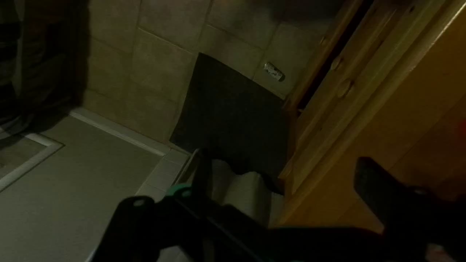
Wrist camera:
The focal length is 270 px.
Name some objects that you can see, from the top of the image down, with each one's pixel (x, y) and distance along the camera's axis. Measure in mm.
1. dark plaid cloth: [10, 30], 1133 mm
2. small cylindrical can: [268, 67], 1215 mm
3. wooden cabinet: [398, 80], 367 mm
4. dark gray mat: [240, 123], 1404 mm

